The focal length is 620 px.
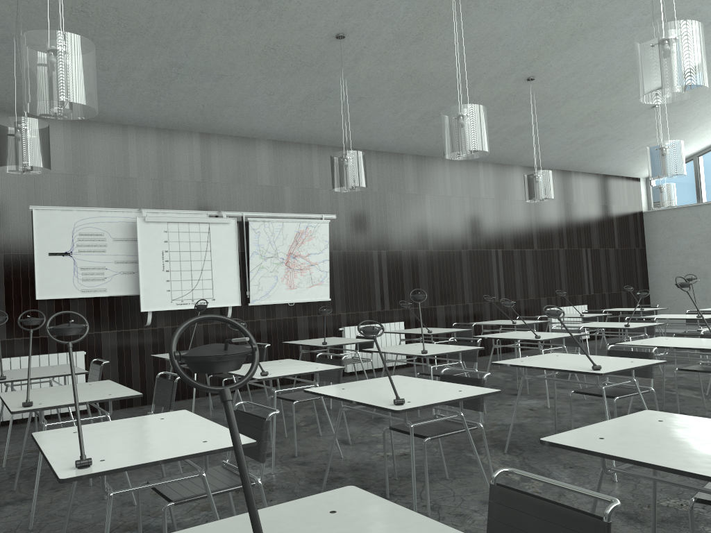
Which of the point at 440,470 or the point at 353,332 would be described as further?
the point at 353,332

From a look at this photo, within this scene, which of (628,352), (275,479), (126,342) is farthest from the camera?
(126,342)

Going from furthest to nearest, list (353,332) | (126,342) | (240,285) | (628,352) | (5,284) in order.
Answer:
1. (353,332)
2. (240,285)
3. (126,342)
4. (5,284)
5. (628,352)

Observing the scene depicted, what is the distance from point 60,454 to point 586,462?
3229mm

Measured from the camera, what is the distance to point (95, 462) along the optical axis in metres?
2.21

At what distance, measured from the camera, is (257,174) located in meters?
8.03

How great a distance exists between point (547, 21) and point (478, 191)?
362 centimetres

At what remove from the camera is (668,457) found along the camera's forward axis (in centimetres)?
193

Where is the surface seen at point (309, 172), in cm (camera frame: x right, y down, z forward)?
(-63, -129, 846)

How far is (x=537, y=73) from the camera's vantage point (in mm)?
8021

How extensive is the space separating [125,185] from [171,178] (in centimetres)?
56

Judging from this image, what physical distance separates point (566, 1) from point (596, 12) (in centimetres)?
54

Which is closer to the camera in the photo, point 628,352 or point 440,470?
point 440,470

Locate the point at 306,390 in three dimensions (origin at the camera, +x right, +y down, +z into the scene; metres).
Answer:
(-0.28, 0.72, 3.56)

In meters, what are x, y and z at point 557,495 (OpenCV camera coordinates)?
(1.15, 1.30, 3.50)

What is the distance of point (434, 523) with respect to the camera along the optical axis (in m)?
1.50

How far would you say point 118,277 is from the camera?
22.7 ft

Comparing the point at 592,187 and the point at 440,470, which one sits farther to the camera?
the point at 592,187

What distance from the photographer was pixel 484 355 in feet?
33.1

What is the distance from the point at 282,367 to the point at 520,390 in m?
1.75

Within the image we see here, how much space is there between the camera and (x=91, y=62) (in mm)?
3279

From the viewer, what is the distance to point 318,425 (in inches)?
204

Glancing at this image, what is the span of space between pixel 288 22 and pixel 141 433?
468cm
